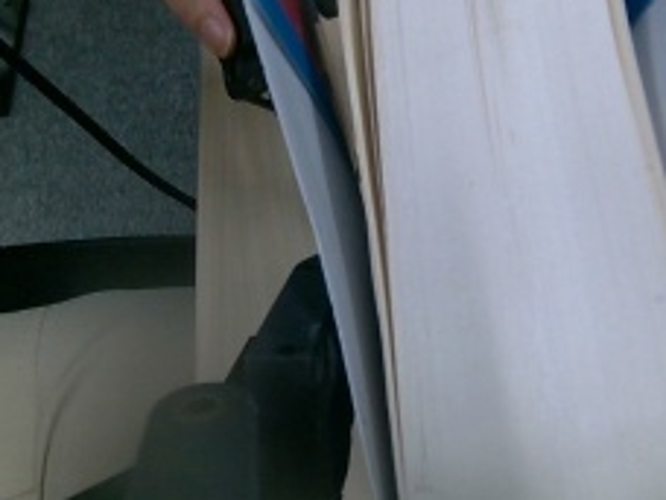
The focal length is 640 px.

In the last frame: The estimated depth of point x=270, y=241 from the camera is 35 cm.
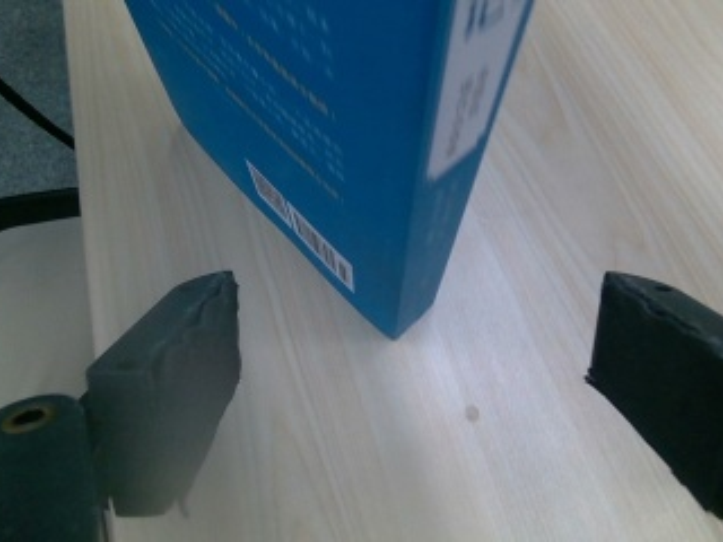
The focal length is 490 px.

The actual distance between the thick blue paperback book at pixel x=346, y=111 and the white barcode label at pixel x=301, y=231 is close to 10 cm.
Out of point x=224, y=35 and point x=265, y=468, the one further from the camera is point x=265, y=468.
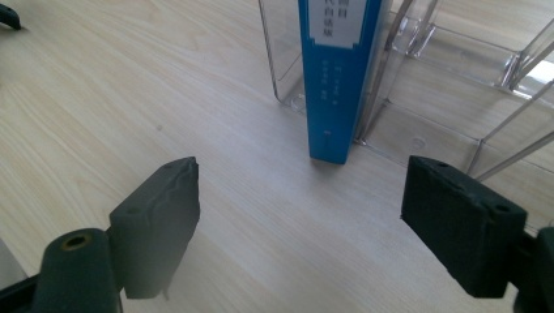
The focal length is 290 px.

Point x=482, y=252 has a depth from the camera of 7 cm.
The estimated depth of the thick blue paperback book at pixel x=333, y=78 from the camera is 13 cm.
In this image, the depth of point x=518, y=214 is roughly 6 cm.
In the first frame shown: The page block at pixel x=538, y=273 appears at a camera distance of 7 cm.
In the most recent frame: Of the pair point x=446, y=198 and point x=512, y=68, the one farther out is point x=512, y=68.
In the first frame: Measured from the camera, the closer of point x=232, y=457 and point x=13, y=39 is point x=232, y=457.
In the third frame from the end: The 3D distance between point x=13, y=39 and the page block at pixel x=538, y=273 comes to 159 cm.
